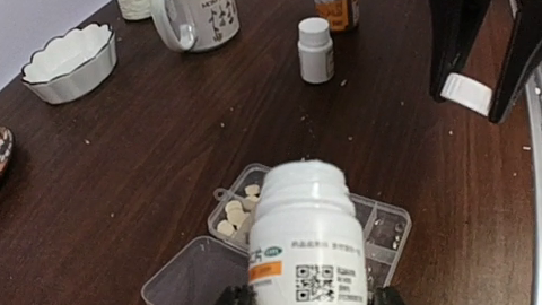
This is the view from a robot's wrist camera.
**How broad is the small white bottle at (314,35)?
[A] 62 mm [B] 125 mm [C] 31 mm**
[C]

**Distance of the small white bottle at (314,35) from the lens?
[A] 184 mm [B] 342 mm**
[B]

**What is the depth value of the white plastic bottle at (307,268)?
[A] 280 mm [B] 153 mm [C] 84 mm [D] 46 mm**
[C]

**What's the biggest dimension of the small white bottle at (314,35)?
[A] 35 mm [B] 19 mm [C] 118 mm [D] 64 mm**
[D]

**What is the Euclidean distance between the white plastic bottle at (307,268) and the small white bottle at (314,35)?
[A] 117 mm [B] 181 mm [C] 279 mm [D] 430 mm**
[C]

